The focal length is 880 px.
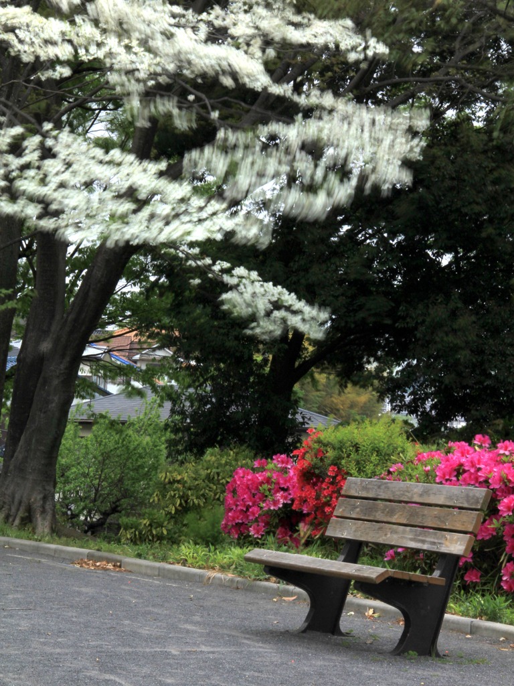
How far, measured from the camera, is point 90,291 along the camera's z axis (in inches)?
471

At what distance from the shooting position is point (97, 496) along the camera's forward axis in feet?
63.8

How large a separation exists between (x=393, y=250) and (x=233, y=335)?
11.1 ft

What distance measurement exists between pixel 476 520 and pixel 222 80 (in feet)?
20.6

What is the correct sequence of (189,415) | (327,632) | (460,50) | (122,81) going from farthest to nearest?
(189,415) → (460,50) → (122,81) → (327,632)

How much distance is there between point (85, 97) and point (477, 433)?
368 inches

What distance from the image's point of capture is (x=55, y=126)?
12.9 meters

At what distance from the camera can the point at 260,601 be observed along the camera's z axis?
7488mm

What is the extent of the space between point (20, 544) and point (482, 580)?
614 centimetres

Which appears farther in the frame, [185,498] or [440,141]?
[440,141]

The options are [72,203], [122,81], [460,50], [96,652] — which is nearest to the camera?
[96,652]

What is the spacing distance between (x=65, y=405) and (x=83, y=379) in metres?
8.36

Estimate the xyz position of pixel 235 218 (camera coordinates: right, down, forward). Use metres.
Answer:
(-0.22, -1.32, 9.27)

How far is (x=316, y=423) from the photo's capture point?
4522 cm

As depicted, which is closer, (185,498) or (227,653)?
(227,653)

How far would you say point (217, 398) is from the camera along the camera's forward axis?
1767cm

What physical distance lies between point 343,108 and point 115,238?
13.3 ft

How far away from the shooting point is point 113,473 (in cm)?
1964

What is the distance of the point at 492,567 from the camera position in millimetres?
7543

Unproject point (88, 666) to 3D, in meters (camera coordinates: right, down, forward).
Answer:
(-0.82, 1.57, 4.25)

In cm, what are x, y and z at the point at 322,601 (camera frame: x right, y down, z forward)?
(43, 169, 571)

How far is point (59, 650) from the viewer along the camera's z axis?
4.61 metres

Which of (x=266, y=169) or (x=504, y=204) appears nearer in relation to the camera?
(x=266, y=169)
